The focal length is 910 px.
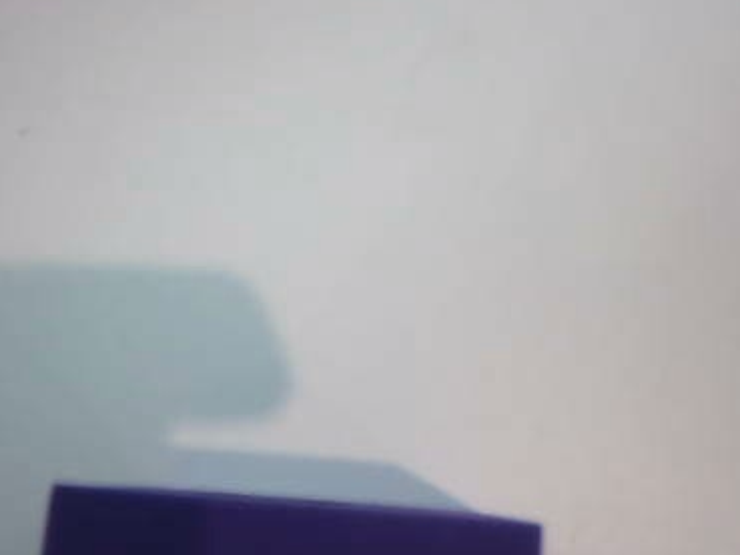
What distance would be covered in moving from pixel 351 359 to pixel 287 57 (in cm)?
5.2

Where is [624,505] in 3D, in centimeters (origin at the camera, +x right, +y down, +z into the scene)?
(3.9, 3.5, 13.8)

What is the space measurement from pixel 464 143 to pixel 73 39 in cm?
6.7

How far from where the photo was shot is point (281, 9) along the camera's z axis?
0.512 feet

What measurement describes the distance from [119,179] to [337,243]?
37 mm

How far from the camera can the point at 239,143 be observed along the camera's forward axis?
15.0 centimetres

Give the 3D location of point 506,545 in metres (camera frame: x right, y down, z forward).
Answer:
(0.014, 0.027, 0.089)

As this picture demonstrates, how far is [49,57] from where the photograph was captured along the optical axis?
0.503ft

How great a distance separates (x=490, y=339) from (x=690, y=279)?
0.03 metres

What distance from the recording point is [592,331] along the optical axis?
0.14 metres

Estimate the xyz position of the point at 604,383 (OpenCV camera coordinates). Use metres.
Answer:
(0.037, 0.017, 0.142)

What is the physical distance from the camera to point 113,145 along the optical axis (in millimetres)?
150

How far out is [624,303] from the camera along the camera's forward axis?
14.5 centimetres

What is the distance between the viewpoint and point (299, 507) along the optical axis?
9.0 centimetres

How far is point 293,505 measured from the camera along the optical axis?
0.09 m

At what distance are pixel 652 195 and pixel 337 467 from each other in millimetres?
67

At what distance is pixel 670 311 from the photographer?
14.5 centimetres
